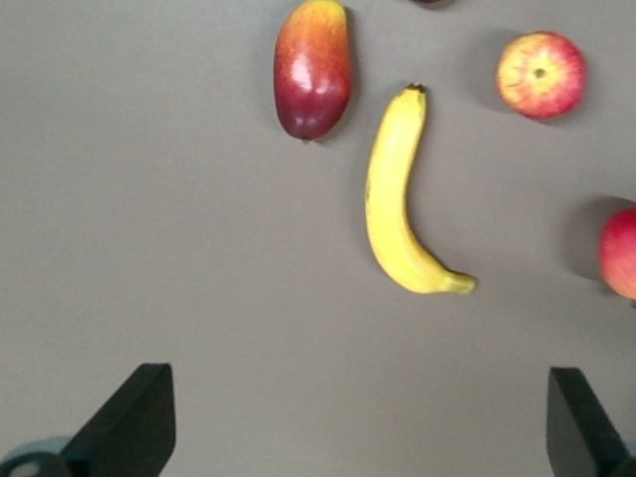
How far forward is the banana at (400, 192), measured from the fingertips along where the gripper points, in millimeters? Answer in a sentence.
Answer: Along the gripper's pointing direction, the banana at (400, 192) lies ahead of the fingertips by 390 millimeters.
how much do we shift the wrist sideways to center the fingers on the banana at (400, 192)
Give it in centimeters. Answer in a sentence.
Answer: The off-center distance of the banana at (400, 192) from the gripper centerline is 1.0 centimeters to the right.
